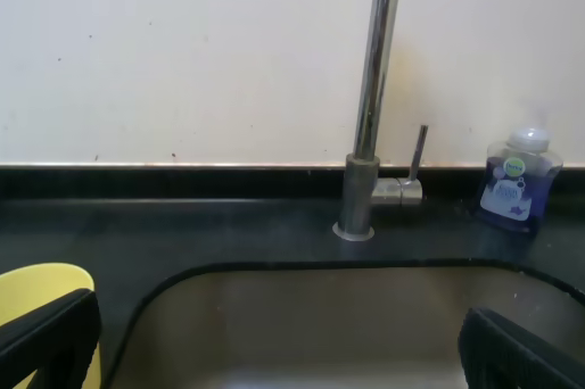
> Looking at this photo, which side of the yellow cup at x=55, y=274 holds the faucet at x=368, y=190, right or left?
right
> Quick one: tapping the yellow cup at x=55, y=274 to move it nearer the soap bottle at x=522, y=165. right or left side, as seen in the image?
left
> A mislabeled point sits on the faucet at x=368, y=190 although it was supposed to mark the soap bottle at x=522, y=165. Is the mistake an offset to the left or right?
left
